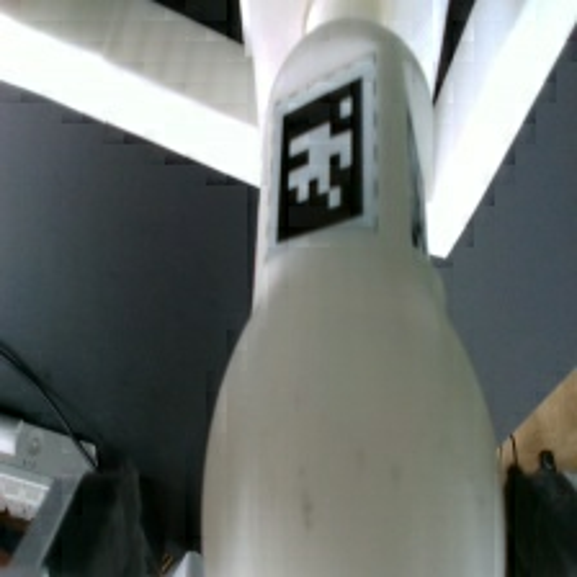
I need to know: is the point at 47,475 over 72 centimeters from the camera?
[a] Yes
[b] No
[b]
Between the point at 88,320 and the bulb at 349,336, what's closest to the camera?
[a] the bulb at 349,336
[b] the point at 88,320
[a]
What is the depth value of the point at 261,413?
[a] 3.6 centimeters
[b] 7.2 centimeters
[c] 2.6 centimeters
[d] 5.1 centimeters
[b]
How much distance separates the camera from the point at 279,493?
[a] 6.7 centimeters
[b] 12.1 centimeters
[a]
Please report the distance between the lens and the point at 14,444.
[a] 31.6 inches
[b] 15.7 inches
[b]
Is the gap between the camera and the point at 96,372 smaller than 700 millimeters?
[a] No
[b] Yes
[b]
